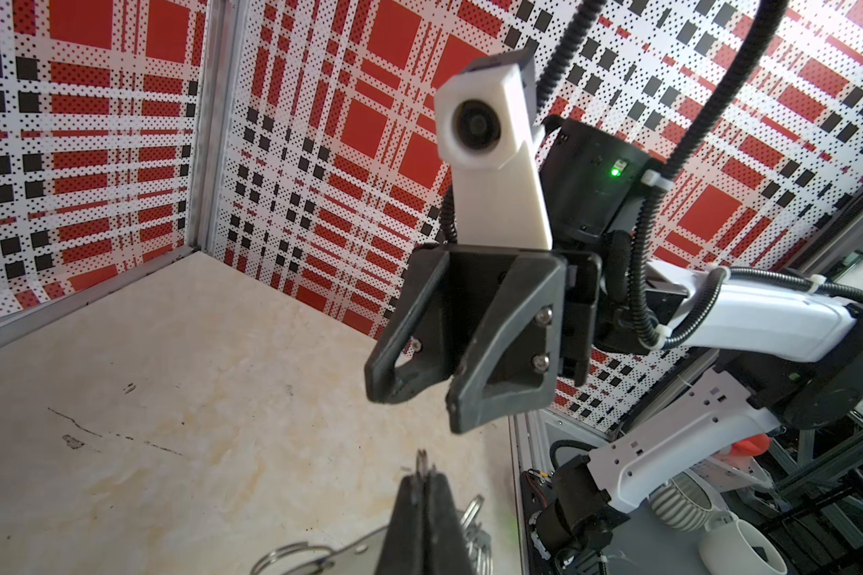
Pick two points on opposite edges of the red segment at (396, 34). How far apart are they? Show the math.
Physical size ≈ 6.6 cm
Edges: (373, 26), (413, 40)
Size in pixels = sqrt((413 - 373)^2 + (40 - 26)^2) = 42 px
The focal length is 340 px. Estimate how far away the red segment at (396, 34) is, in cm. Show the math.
Depth = focal length * physical size / size in pixels = 340 * 6.6 / 42 = 53.4 cm
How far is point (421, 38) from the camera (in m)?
0.529
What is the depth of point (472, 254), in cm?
16.9
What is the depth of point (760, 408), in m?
0.347
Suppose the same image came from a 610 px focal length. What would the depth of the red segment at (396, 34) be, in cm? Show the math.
Depth = focal length * physical size / size in pixels = 610 * 6.6 / 42 = 95.9 cm
